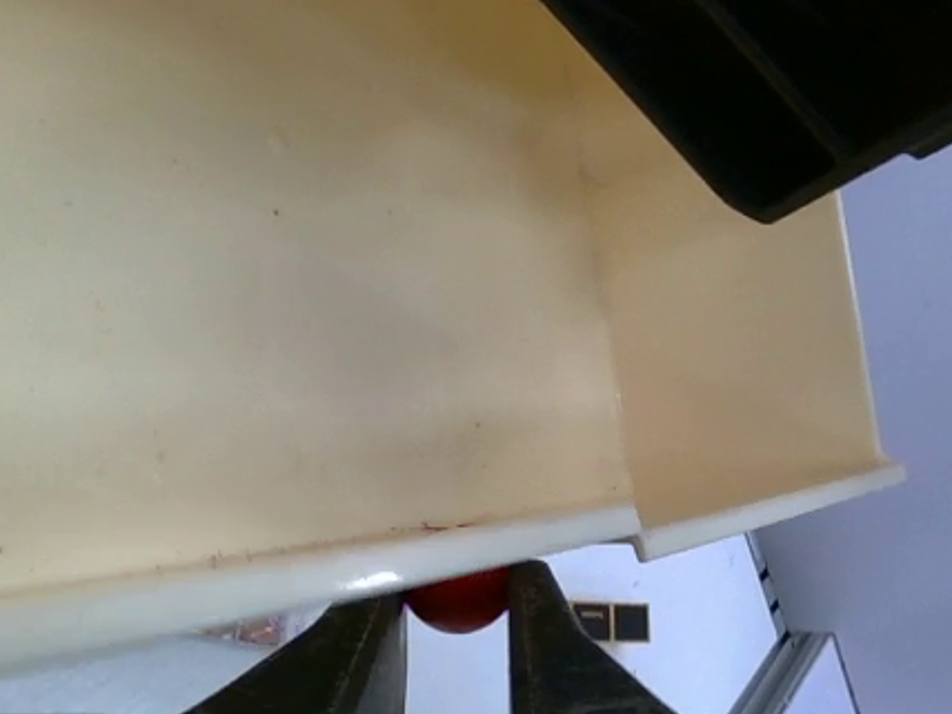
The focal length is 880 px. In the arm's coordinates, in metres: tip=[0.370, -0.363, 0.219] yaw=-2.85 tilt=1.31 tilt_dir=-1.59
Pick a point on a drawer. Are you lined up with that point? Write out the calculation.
Drawer: at (243, 276)
Going straight down, the gripper lands at: (461, 580)
Offset right in the image ~ -0.032 m
Offset up in the image ~ 0.054 m
Image right, in the arm's axes = (cos(yaw), sin(yaw)) = (cos(-2.85), sin(-2.85)) = (-0.958, -0.287)
Image up, in the arm's axes = (-sin(yaw), cos(yaw)) = (0.287, -0.958)
Move = offset right * image right + offset up * image up = -0.032 * (-0.958, -0.287) + 0.054 * (0.287, -0.958) = (0.046, -0.043) m
Target = tip + move = (0.370, -0.363) + (0.046, -0.043) = (0.416, -0.406) m
Length of the move = sqrt(0.046**2 + (-0.043)**2) = 0.063 m
Lined up (within 0.02 m)? 0.063 >= 0.02, so no
